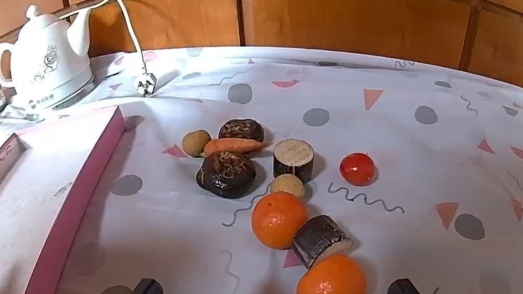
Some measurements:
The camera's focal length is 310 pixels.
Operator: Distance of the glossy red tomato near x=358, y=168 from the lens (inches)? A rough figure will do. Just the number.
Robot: 10
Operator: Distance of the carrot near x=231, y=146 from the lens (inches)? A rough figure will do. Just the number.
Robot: 11
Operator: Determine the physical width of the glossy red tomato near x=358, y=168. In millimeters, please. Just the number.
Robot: 31
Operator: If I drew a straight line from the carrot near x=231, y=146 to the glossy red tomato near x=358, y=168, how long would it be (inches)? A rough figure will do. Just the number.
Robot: 4
